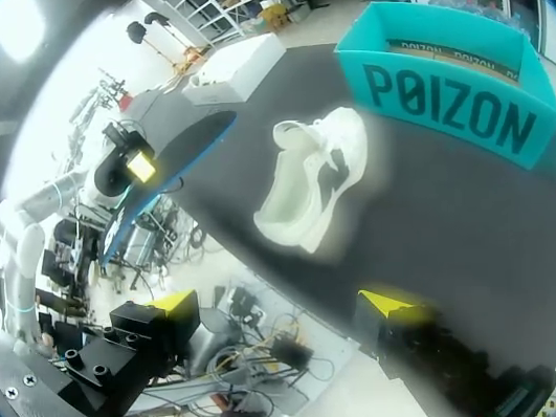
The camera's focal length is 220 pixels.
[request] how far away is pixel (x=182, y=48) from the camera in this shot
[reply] 3738 millimetres
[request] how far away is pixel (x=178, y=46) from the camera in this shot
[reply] 3630 millimetres
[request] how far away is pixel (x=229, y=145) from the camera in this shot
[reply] 609 millimetres
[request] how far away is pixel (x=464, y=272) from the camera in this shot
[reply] 229 millimetres
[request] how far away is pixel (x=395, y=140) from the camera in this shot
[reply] 361 millimetres
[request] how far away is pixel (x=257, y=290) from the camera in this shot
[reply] 1132 millimetres
